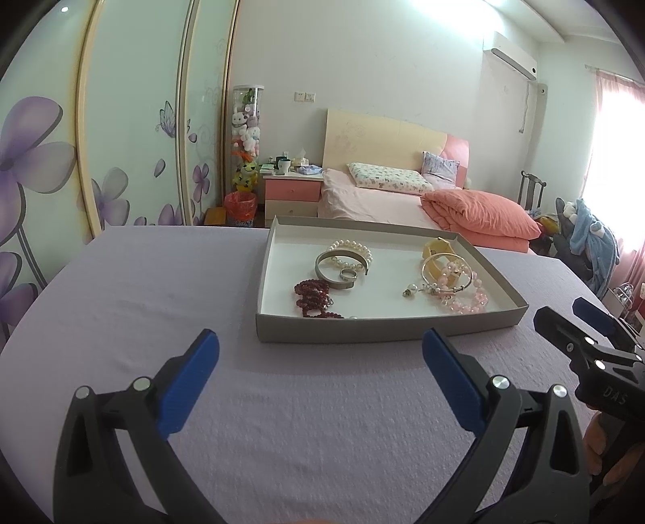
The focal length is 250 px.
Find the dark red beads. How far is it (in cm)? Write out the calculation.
Location: (312, 296)
Endpoints: (301, 309), (329, 296)
Apparent size = sqrt((329 - 301)**2 + (309 - 296)**2) = 31 px
Actual size ~ 3.3 cm
Depth = focal length * actual size / apparent size = 250 * 3.3 / 31 = 26.6 cm
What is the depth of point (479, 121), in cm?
192.7
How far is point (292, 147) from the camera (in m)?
1.998
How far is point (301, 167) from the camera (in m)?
1.910
